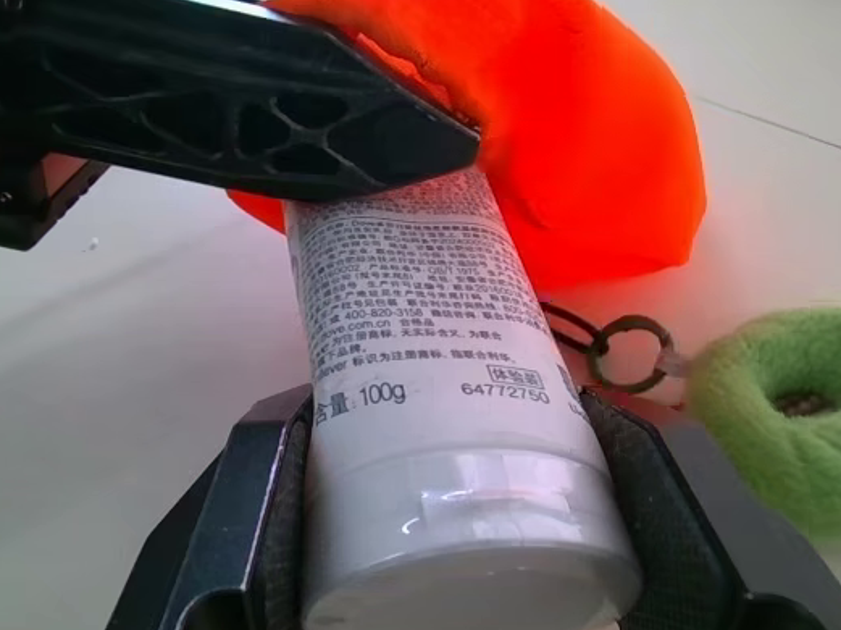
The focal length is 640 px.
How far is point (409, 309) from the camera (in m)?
0.091
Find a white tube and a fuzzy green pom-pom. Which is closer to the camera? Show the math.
White tube: at (465, 537), depth ≈ 6.4 cm
Fuzzy green pom-pom: at (803, 394), depth ≈ 14.4 cm
Compare the depths: 6.4 < 14.4
Closer to the camera: white tube
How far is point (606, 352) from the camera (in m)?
0.170
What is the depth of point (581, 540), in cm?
6.6
